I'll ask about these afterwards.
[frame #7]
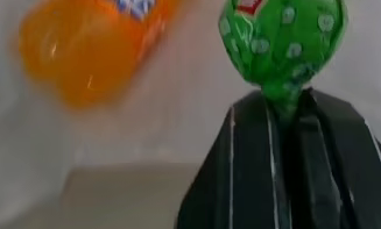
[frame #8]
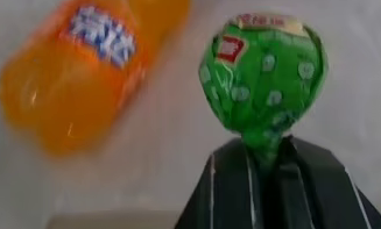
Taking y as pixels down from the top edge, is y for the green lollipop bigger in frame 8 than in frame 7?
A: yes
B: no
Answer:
A
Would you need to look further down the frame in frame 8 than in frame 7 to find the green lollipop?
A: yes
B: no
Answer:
A
